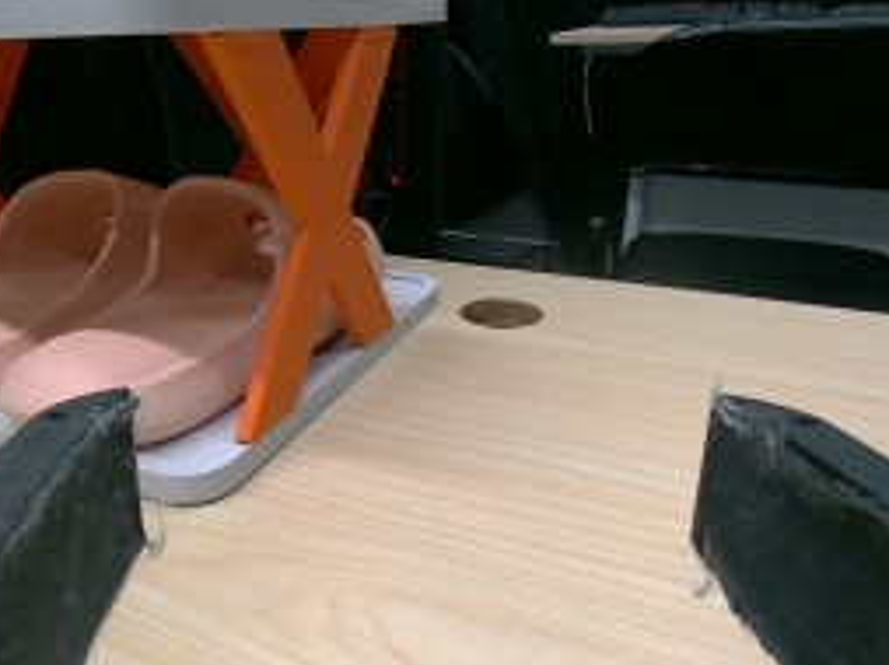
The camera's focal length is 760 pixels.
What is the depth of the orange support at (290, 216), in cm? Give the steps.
Actual size: about 13.9 cm
Endpoints: (285, 44), (297, 401)
Apparent size = sqrt((297 - 285)^2 + (401 - 44)^2) = 357 px
Distance from the camera = focal length * actual size / apparent size = 760 * 13.9 / 357 = 29.6 cm
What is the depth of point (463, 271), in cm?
53.1
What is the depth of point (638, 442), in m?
0.32
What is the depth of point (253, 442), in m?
0.30
